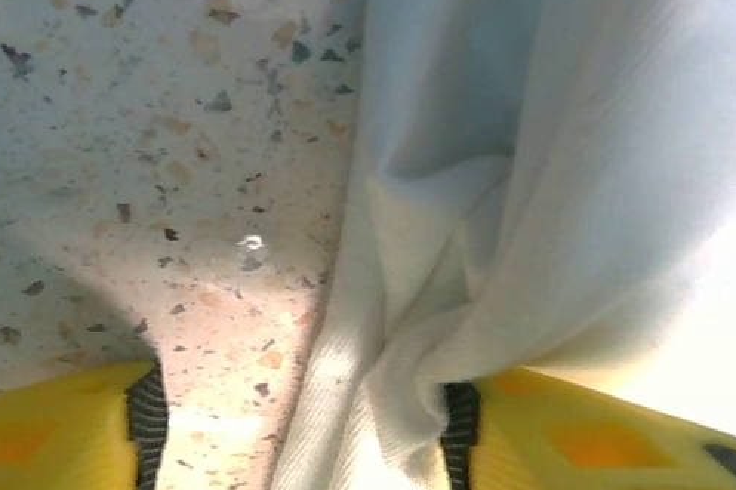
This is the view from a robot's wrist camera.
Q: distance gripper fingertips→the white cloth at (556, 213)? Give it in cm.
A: 4.7 cm
